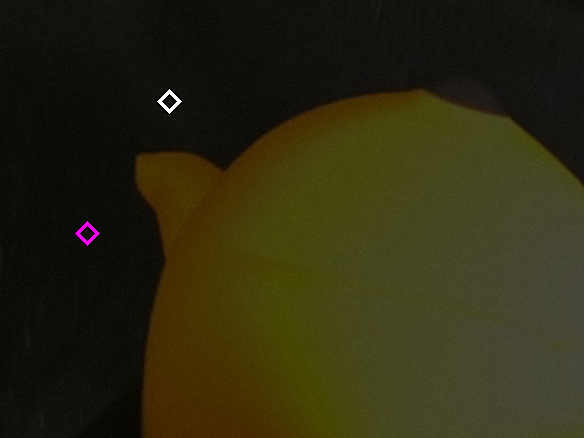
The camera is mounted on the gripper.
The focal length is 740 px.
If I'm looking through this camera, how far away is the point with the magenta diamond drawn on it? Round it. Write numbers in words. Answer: Twenty-two centimetres
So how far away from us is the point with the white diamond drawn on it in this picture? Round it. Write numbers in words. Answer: Twenty-two centimetres
